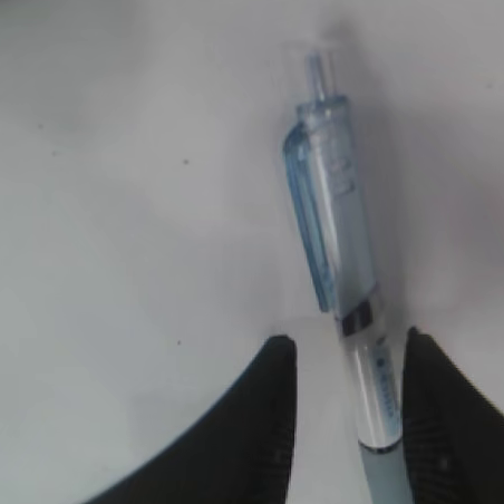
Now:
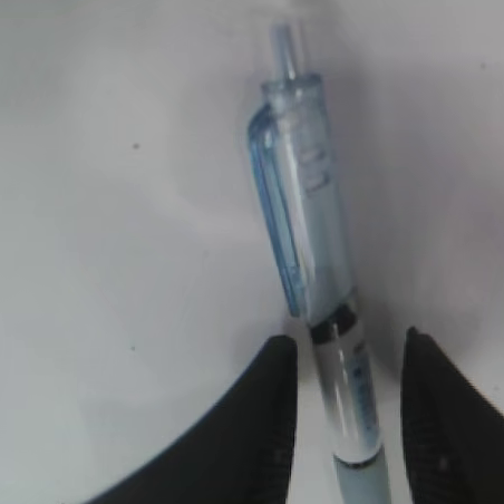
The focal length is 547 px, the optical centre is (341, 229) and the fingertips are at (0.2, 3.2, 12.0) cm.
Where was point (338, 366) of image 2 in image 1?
[362, 357]
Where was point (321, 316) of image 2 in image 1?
[346, 311]
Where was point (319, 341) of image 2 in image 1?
[347, 333]
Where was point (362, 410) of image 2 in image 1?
[385, 398]
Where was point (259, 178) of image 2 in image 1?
[293, 187]
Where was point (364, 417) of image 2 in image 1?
[386, 404]
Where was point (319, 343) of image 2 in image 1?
[347, 335]
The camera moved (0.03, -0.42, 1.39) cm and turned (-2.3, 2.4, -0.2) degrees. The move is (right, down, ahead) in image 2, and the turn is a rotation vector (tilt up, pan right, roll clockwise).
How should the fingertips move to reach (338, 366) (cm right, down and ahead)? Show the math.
Same point in image 1: (362, 357)
Lens distortion: small
With the camera's turn undone = (362, 357) rotated by (2.3, -2.4, 0.2) degrees = (339, 334)
Parallax in y = 334 − 366 = -32 px
Pixels from centre = 334 − 229 = 105 px
Depth = (focal length × move down − pixels from centre × move ahead) / parallax = (547 × (-0.42) − 105 × 1.39) / (-32) = (-229.74 − 145.95) / (-32) = -375.69 / (-32) = 11.7 cm
Right of the camera = (x − centre x) × depth / focal length = (338 − 341) × 11.7 / 547 = -0.1 cm
Down from the camera = (y − centre y) × depth / focal length = (366 − 229) × 11.7 / 547 = 2.9 cm
Offset = (right, down, depth) − fingertips = (-0.1, 2.9, 11.7) − (0.2, 3.2, 12.0) = (-0.3, -0.3, -0.3) cm
If I closed now, would that point be between the fingertips? yes
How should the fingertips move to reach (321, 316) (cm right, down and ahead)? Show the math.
Same point in image 1: (346, 311)
Lens distortion: small
With the camera's turn undone = (346, 311) rotated by (2.3, -2.4, 0.2) degrees = (323, 289)
Parallax in y = 289 − 316 = -27 px
Pixels from centre = 289 − 229 = 60 px
Depth = (focal length × move down − pixels from centre × move ahead) / parallax = (547 × (-0.42) − 60 × 1.39) / (-27) = (-229.74 − 83.4) / (-27) = -313.14 / (-27) = 11.6 cm
Right of the camera = (x − centre x) × depth / focal length = (321 − 341) × 11.6 / 547 = -0.4 cm
Down from the camera = (y − centre y) × depth / focal length = (316 − 229) × 11.6 / 547 = 1.8 cm
Offset = (right, down, depth) − fingertips = (-0.4, 1.8, 11.6) − (0.2, 3.2, 12.0) = (-0.6, -1.4, -0.4) cm
If I closed now, would that point be between the fingertips? maybe
